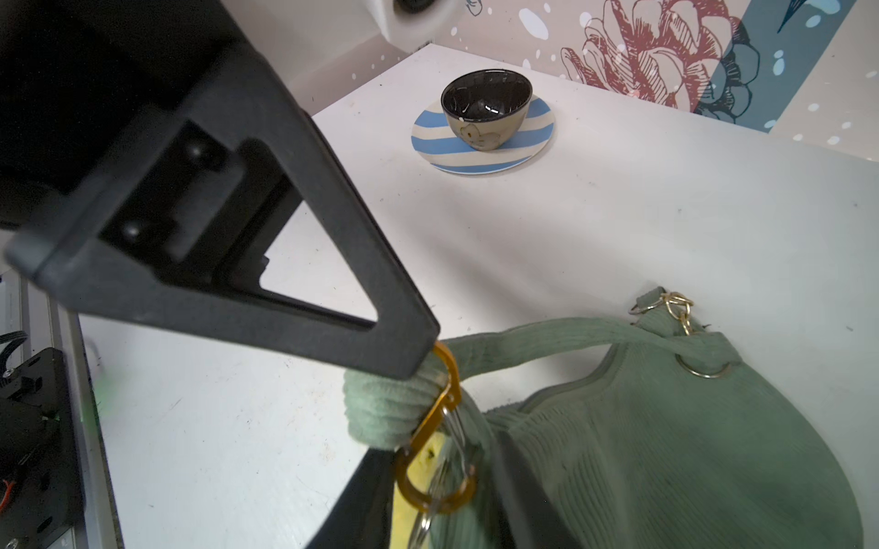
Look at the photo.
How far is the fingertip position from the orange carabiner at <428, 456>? 0.3 in
